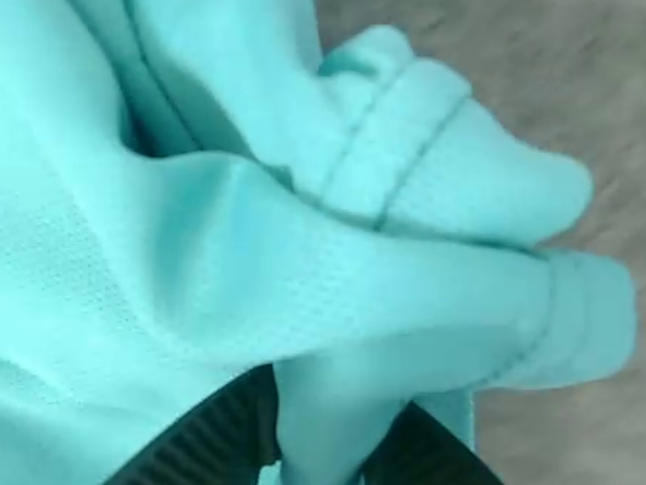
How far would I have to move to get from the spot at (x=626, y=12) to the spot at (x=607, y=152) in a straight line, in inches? 1.2
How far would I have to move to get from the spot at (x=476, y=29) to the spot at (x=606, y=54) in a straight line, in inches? 1.2
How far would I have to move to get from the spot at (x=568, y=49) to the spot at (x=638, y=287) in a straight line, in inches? 2.6
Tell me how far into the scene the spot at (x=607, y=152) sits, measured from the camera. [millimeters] 157
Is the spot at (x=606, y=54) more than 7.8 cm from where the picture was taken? yes
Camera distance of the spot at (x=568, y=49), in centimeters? 14.9
